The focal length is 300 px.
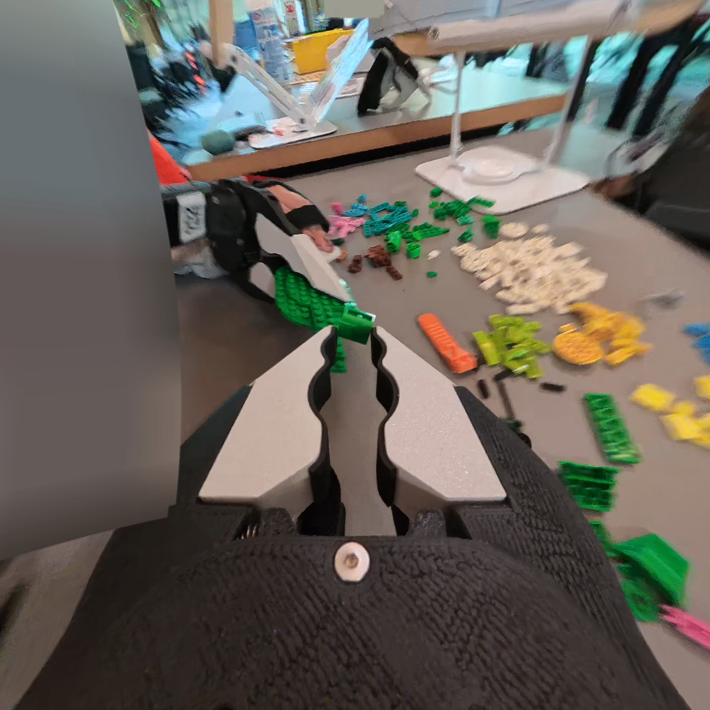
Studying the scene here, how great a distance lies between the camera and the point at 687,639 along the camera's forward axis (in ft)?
0.436

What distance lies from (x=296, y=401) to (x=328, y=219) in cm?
40.0

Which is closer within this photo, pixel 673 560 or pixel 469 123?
pixel 673 560

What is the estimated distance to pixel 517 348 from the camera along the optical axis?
0.775 ft

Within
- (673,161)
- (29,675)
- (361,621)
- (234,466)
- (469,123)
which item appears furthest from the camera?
(469,123)

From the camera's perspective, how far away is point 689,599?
0.141 meters

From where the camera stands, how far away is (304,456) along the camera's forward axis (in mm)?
72

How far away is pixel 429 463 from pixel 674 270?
37.4 centimetres

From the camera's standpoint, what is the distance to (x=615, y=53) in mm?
3731

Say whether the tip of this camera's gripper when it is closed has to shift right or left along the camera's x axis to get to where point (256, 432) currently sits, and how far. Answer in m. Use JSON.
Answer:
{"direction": "left", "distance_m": 0.026}

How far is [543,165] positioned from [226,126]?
635 millimetres

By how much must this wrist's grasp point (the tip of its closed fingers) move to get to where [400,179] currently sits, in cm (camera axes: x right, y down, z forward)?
(7.7, -28.4, 35.0)

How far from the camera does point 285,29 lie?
4.819ft

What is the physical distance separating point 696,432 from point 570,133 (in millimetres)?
611

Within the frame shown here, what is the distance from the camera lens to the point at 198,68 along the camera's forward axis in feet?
14.398

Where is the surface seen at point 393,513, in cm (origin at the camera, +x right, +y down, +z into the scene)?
(2.3, 9.5, 17.7)

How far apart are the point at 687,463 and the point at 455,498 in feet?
0.704

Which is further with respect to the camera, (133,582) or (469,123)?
(469,123)

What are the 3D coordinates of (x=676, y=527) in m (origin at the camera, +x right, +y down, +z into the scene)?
(0.172, 0.092, 0.159)

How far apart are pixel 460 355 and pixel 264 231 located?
0.608ft

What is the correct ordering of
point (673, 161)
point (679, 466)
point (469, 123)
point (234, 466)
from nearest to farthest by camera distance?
point (234, 466) → point (679, 466) → point (673, 161) → point (469, 123)

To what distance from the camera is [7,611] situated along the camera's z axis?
0.168 m

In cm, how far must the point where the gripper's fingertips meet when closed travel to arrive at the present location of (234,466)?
9.6

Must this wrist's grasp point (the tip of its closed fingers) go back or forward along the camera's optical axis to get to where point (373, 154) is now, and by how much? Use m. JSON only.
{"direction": "forward", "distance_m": 0.447}

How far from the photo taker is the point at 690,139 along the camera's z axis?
0.383 meters

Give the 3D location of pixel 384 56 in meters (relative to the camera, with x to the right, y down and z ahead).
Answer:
(0.059, -0.601, 0.600)
